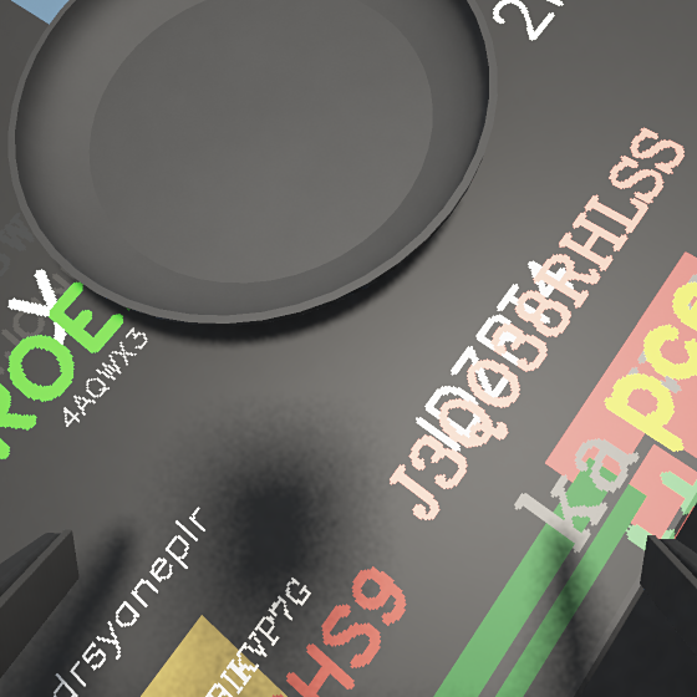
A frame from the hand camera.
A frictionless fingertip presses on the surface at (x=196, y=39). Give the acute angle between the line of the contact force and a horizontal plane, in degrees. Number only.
90
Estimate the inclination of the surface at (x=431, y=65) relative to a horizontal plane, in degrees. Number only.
21
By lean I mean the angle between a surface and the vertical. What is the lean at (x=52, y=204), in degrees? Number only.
48
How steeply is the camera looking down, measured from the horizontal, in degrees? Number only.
73
